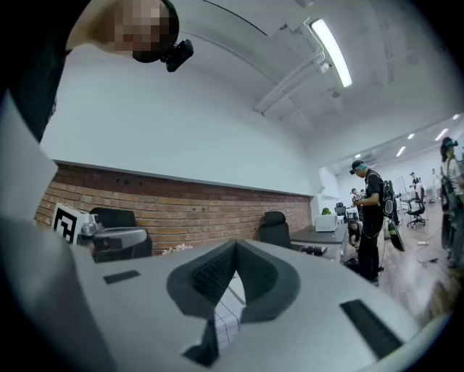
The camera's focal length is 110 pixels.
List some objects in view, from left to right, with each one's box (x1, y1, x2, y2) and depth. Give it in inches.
1. black office chair: [258, 211, 291, 248], 48.8 in
2. white box: [315, 214, 338, 232], 54.2 in

